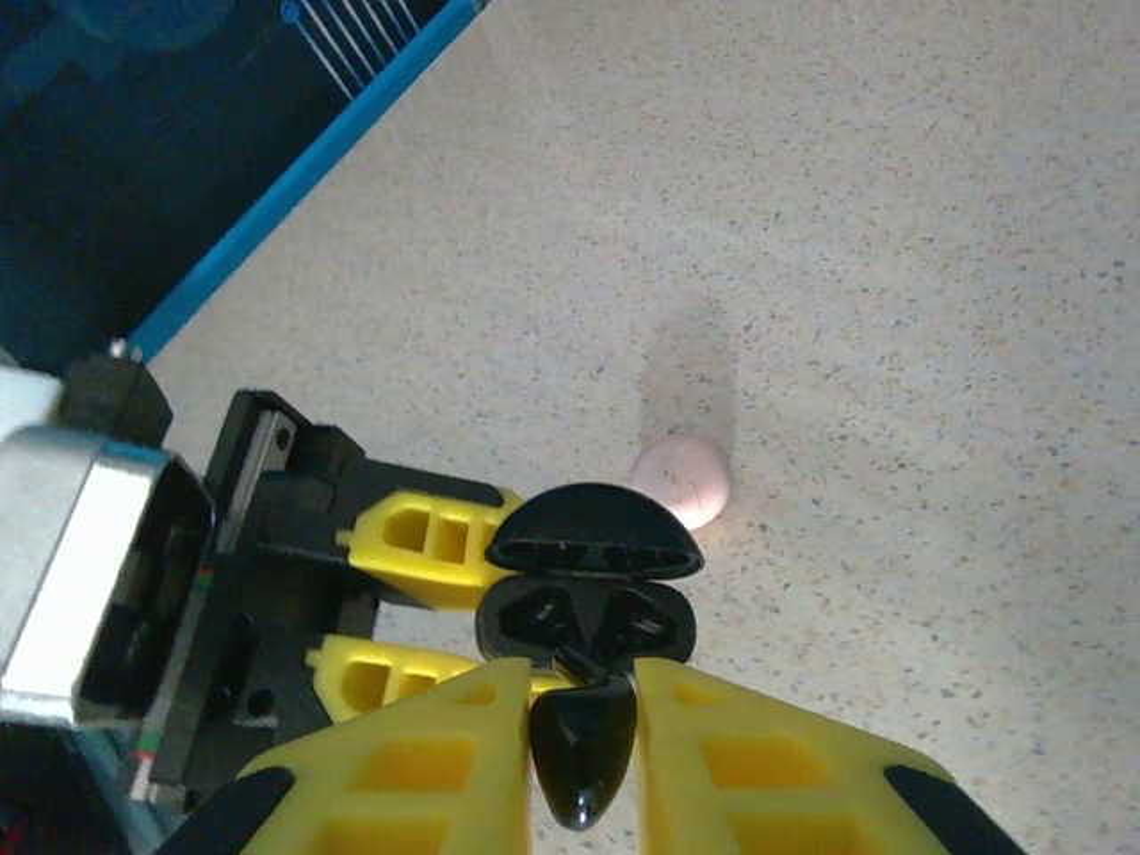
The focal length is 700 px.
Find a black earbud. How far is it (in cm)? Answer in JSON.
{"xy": [585, 756], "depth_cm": 7.8}
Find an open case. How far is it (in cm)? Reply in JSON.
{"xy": [585, 615], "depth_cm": 15.0}
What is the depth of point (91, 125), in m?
0.575
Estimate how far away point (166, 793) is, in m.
0.147
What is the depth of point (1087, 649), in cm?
25.2
